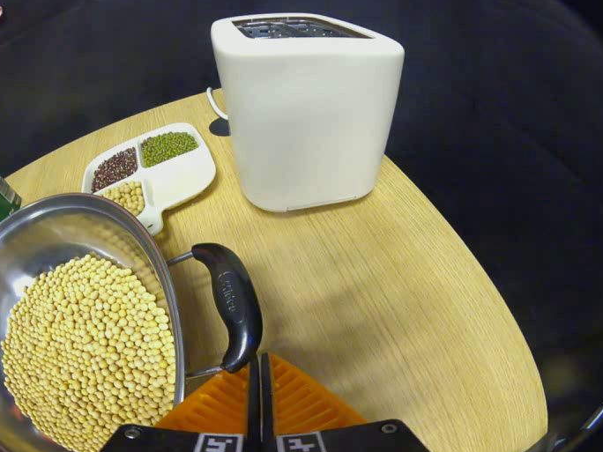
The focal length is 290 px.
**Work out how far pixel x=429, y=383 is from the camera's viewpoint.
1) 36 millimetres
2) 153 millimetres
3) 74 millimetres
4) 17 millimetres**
2

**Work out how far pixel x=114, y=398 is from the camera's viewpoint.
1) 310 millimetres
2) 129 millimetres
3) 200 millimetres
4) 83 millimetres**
2

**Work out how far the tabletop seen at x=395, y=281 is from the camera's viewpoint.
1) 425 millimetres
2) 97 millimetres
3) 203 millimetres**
3

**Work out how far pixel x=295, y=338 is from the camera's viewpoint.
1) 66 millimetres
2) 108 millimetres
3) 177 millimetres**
3

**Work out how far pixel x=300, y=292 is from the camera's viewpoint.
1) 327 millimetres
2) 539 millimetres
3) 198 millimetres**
3

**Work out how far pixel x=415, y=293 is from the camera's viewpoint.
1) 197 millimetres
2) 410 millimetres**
1

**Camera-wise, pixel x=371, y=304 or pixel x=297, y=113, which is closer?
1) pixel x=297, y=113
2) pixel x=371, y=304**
1

